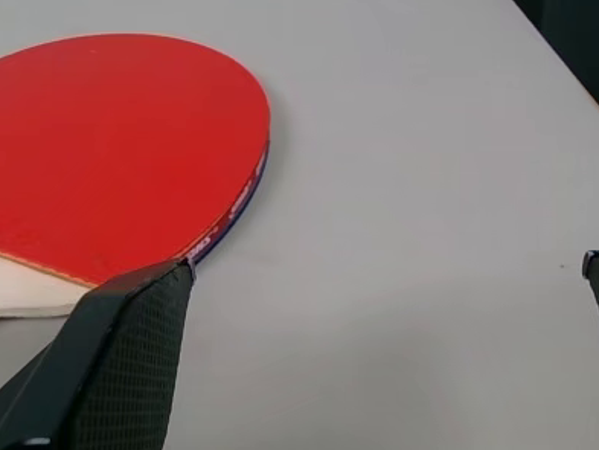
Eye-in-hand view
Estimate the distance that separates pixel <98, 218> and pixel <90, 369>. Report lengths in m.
~0.162 metres.
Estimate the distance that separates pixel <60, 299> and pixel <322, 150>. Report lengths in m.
~0.114 metres.
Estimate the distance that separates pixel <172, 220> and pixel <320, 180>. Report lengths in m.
~0.058 metres.
